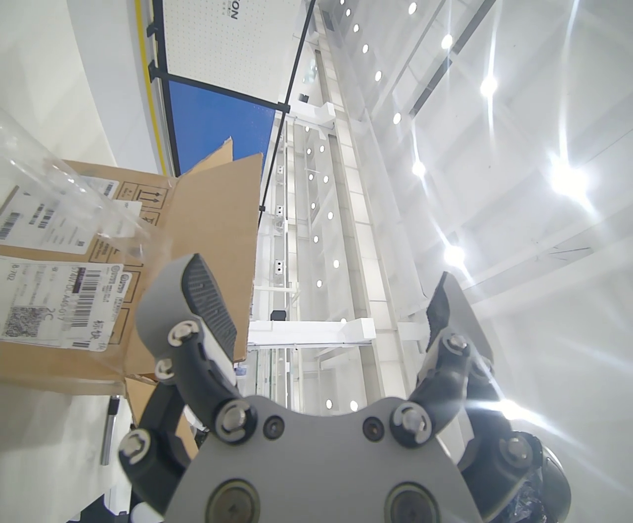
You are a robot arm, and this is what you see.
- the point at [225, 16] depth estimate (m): 1.6
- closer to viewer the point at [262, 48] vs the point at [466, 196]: point at [262, 48]
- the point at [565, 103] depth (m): 2.7
